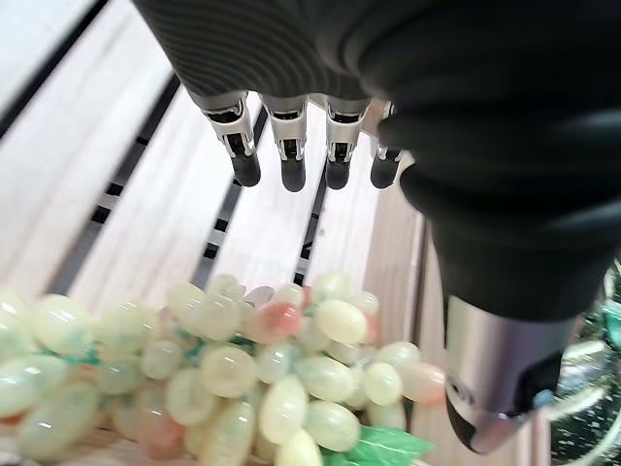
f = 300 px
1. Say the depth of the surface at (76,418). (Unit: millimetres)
124 millimetres
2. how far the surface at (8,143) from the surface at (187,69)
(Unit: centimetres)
18.9 centimetres
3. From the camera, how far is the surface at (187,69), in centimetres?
8.0 centimetres
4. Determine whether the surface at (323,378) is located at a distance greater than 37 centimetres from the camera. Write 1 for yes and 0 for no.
0
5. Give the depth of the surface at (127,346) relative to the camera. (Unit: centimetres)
15.1 centimetres
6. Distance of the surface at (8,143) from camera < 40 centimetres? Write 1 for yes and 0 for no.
1
